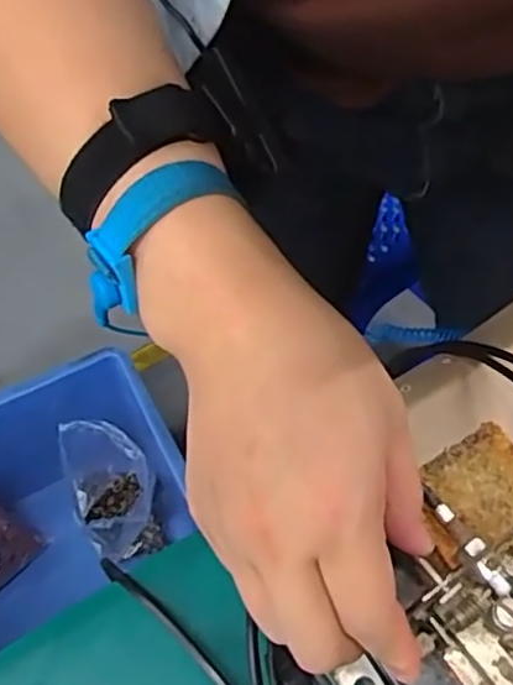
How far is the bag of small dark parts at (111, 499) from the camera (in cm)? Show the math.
Edges: (87, 420), (126, 560)
Actual span ≈ 21.3 cm
Span in pixels = √((126 - 87)² + (560 - 420)²) = 145 px
Focal length ≈ 710 px
Depth = focal length · actual span / span in pixels = 710 · 21.3 / 145 = 104.3 cm
